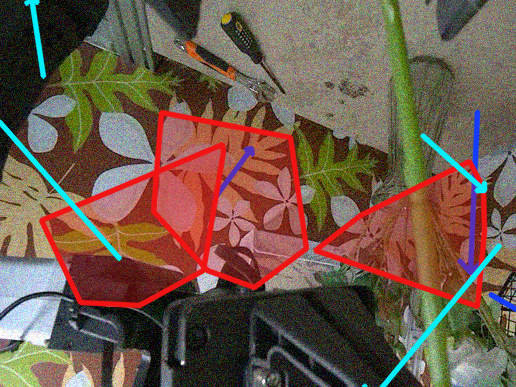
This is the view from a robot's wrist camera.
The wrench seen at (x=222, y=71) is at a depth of 643 mm.
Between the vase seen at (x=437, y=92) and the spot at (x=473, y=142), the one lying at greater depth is the spot at (x=473, y=142).
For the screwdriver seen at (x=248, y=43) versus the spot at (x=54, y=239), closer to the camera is the screwdriver seen at (x=248, y=43).
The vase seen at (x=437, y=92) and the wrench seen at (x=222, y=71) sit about 391 mm from each other.
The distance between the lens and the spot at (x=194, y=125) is 740 mm.
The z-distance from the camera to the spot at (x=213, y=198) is 710 mm.
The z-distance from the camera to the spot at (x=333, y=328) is 106 mm.
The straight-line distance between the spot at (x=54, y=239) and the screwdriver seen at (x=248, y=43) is 463 mm.
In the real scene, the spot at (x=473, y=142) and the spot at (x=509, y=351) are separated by 463 mm, point to point.
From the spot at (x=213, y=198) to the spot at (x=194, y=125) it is 156 mm.
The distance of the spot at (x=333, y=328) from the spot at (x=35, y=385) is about 656 mm.
